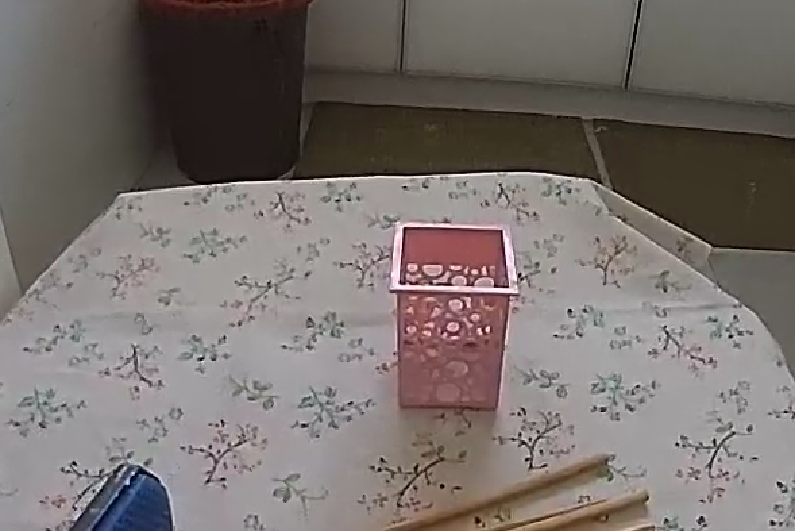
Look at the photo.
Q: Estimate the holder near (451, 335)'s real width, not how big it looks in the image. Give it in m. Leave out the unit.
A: 0.070
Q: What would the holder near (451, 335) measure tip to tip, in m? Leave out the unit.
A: 0.125
